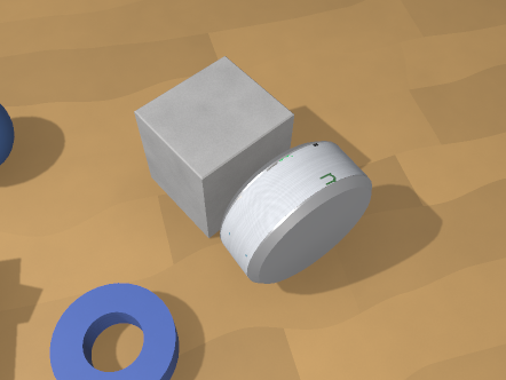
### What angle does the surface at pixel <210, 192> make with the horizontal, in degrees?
90

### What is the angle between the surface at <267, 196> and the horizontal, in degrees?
29

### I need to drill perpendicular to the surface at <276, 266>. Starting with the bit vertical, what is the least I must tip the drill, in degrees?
90

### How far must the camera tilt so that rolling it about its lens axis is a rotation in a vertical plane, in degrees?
58

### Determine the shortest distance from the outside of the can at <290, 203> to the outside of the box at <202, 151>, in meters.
0.017

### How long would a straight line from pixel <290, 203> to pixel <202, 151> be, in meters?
0.061

